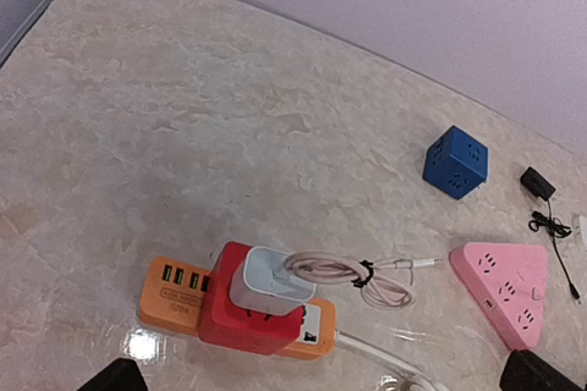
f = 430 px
<question>If the white plug located at (269, 282) slid into the orange power strip located at (170, 297), which way would the orange power strip located at (170, 297) get knocked from the camera's view, left or right?</question>
<answer>left</answer>
<question>Sorting detections by x ascending, would the orange power strip located at (170, 297) come after or before an object sitting exactly at the image centre?</question>
<answer>before</answer>
